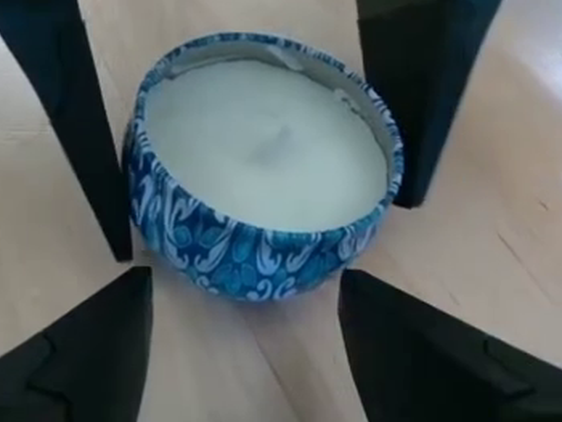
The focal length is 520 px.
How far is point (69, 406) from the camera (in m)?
0.06
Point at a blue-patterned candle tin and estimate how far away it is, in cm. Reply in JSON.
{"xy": [257, 263], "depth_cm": 10.0}
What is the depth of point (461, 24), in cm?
12.1
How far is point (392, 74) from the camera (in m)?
0.14
